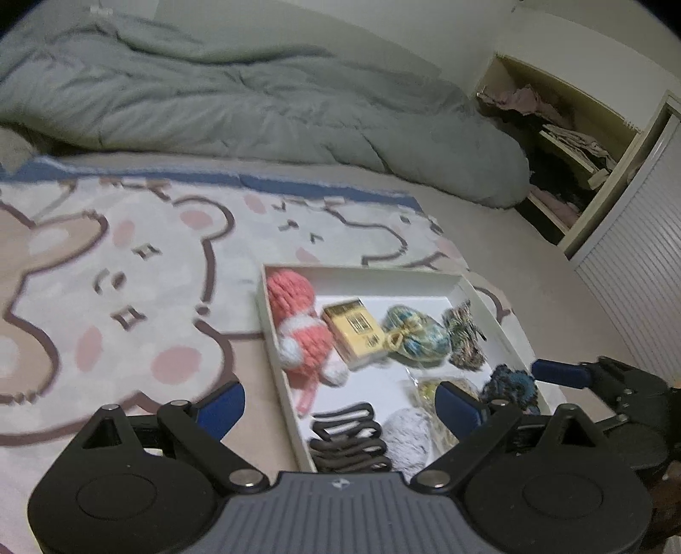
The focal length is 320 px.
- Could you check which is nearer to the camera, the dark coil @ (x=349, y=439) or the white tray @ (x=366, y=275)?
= dark coil
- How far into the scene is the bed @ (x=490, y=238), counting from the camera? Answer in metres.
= 0.779
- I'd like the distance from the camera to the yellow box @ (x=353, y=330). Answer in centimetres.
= 33.9
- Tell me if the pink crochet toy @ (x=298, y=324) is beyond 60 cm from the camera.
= No.
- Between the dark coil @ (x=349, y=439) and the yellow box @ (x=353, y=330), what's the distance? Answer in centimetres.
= 12.9
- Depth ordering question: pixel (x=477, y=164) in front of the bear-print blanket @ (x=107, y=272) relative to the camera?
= No.
